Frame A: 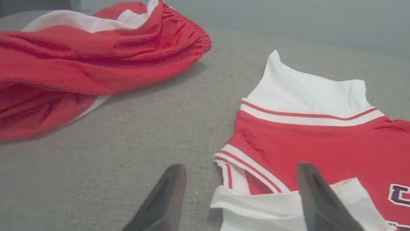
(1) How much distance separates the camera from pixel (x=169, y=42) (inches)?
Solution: 12.4 inches
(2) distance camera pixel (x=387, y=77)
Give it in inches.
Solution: 14.7 inches
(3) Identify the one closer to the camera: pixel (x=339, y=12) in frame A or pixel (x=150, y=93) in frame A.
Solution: pixel (x=150, y=93) in frame A
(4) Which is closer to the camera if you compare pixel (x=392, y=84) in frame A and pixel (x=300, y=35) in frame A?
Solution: pixel (x=392, y=84) in frame A
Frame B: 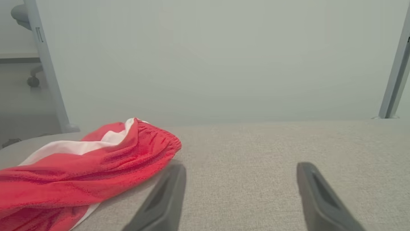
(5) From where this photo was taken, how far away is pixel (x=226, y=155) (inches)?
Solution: 16.2 inches
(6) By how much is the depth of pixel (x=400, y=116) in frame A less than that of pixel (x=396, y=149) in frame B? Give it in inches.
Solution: 4.1 inches
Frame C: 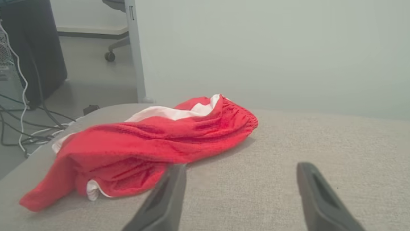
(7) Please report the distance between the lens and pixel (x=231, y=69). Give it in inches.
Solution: 33.7 inches
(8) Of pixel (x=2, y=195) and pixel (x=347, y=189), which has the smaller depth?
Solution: pixel (x=347, y=189)
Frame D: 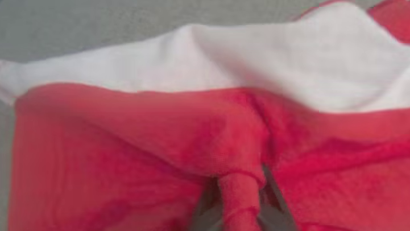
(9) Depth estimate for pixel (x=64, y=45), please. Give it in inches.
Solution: 5.9 inches
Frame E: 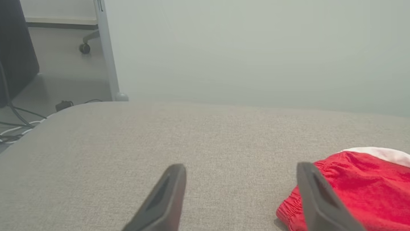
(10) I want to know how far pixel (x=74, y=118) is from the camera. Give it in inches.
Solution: 20.6 inches
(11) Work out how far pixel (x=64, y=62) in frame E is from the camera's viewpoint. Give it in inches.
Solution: 83.5 inches
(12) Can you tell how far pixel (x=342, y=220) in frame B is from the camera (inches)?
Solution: 2.7 inches
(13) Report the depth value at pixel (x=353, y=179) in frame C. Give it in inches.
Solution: 12.8 inches
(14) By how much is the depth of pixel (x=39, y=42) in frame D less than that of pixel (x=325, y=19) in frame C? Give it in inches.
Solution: 23.2 inches
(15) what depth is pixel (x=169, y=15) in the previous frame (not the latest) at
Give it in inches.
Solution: 6.1 inches
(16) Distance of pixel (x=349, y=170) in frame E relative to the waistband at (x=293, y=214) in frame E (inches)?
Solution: 2.7 inches
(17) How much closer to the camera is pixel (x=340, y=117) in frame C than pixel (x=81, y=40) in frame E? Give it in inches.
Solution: 83.3 inches
